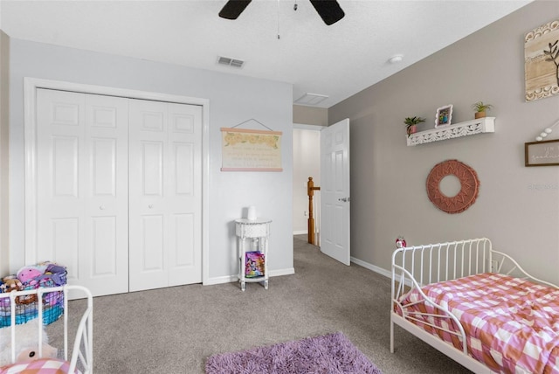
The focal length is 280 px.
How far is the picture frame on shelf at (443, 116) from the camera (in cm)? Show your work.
Opposite edges: (451, 104), (435, 127)
Actual size ≈ 27.0 cm
Apparent size = sqrt((451 - 435)^2 + (127 - 104)^2) = 28 px
Depth = focal length * actual size / apparent size = 280 * 27.0 / 28 = 270.0 cm
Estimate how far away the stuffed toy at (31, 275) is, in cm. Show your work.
Opposite edges: (21, 283), (46, 266)
Actual size ≈ 25.9 cm
Apparent size = sqrt((46 - 21)^2 + (283 - 266)^2) = 30 px
Depth = focal length * actual size / apparent size = 280 * 25.9 / 30 = 241.7 cm
